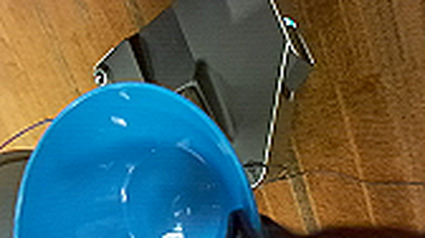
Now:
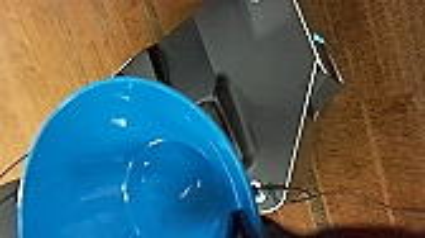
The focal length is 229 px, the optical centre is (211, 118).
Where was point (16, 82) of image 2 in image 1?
out of view
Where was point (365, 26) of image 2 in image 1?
[336, 11]
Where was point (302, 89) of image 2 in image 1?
[275, 73]
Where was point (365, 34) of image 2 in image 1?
[336, 18]
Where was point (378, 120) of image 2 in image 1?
[350, 100]
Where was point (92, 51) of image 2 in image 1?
[74, 44]
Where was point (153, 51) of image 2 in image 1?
[134, 41]
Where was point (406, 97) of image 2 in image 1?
[375, 77]
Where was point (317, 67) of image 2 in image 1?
[289, 49]
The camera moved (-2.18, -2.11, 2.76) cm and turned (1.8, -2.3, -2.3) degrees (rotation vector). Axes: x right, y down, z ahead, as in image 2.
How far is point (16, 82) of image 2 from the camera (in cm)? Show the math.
Match in image 1: out of view, so can't triangulate
Depth ≈ 177.4 cm
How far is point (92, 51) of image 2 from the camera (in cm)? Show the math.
Match in image 1: (74, 44)
Lens distortion: small
Without the rotation = (74, 44) rotated by (-1.8, 2.3, 2.3) degrees = (90, 48)
Parallax in y = 48 − 51 = -3 px, too small to triangulate
Depth ≈ 121.6 cm
